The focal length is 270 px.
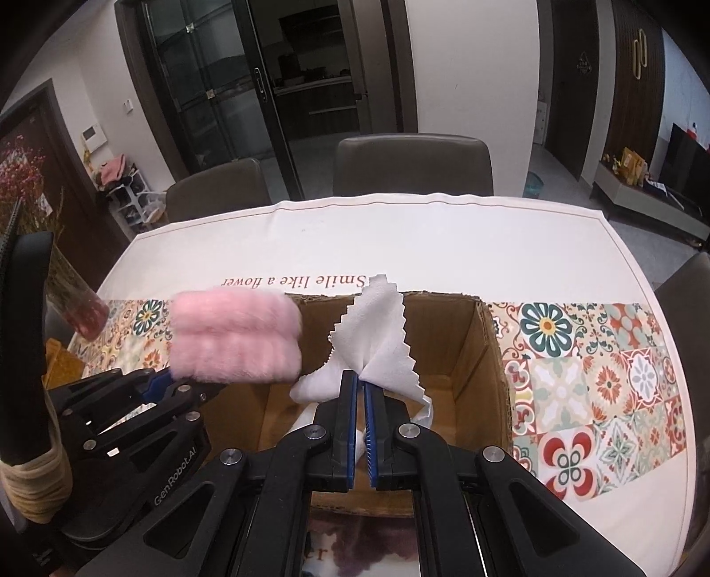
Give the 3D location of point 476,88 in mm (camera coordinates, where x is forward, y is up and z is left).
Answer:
(862, 982, -532)

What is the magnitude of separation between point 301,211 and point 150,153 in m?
1.666

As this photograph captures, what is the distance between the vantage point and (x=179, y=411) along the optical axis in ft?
0.332

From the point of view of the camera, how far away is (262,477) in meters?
0.064

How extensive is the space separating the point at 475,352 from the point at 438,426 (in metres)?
0.112

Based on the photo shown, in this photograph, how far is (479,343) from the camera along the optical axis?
0.636 ft

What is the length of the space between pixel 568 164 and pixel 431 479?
11.056ft

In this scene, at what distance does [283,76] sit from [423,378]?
3922 millimetres

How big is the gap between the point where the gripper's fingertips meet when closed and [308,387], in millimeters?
41

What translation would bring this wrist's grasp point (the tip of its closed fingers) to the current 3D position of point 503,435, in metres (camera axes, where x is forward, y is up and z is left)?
(0.003, -0.040, -0.084)

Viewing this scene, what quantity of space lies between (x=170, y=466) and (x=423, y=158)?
2.137 ft

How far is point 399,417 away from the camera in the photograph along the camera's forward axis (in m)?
0.092

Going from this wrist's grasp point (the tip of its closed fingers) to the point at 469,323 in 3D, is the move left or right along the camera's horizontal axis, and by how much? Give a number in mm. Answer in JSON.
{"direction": "right", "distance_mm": 91}

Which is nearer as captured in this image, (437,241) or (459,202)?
(437,241)

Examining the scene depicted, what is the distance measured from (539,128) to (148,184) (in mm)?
4087

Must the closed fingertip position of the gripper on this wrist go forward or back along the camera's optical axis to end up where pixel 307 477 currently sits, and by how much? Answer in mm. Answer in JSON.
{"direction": "back", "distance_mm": 62}

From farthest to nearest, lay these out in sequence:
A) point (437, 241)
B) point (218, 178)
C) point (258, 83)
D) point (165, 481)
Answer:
point (258, 83)
point (218, 178)
point (437, 241)
point (165, 481)

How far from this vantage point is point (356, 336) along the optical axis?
0.116m

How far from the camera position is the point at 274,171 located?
156.7 centimetres

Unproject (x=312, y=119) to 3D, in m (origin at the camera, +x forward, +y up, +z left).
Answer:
(2.755, 2.280, 0.576)

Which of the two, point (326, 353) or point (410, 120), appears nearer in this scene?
point (326, 353)

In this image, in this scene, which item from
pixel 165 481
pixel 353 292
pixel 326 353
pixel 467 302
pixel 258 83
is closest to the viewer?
pixel 165 481

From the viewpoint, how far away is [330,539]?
212mm

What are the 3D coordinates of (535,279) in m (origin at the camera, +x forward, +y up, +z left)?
(0.378, 0.042, -0.287)

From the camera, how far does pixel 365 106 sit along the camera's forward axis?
123.5 centimetres

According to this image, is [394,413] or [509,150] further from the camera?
[509,150]

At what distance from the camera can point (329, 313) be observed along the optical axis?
8.86 inches
